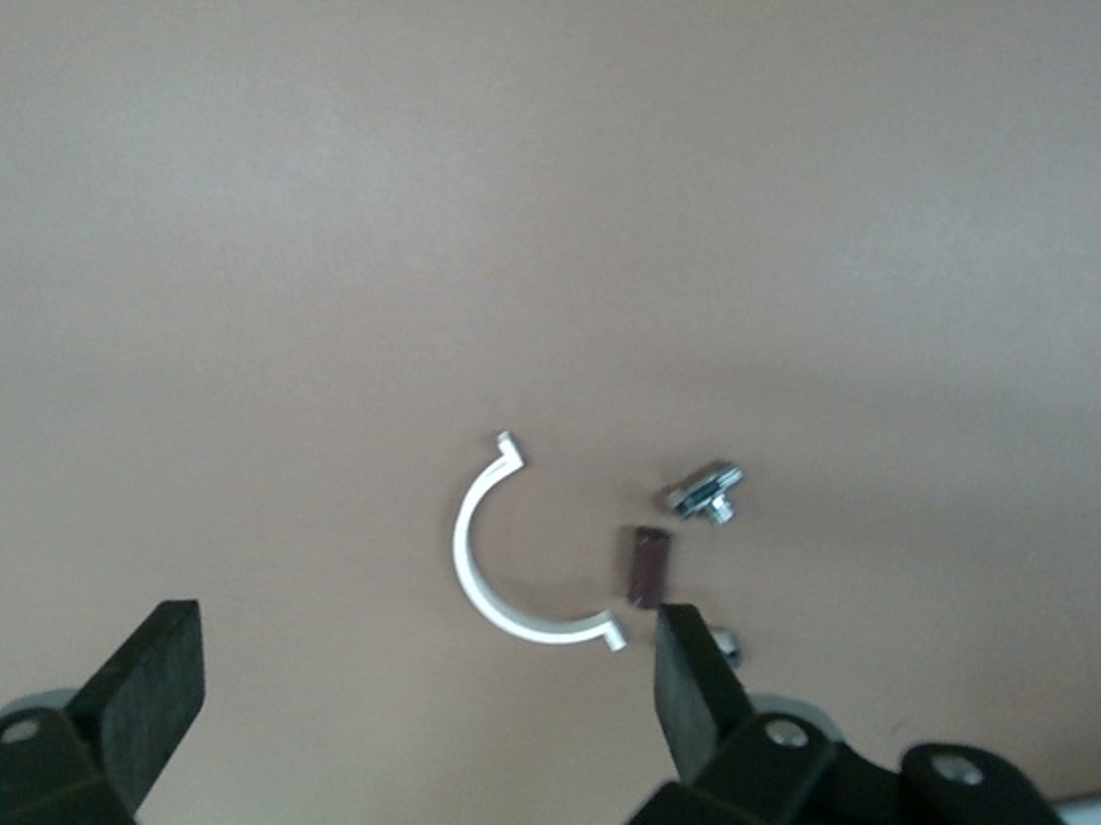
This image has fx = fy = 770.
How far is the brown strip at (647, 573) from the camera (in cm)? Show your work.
Physical size: about 6.3 cm
Edge pixels: (643, 606), (654, 530)
Size in pixels = sqrt((654 - 643)^2 + (606 - 530)^2) = 77 px
Distance = focal length * physical size / size in pixels = 770 * 6.3 / 77 = 63.0 cm
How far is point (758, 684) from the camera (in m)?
0.643
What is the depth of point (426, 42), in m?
0.602
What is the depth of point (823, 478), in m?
0.617
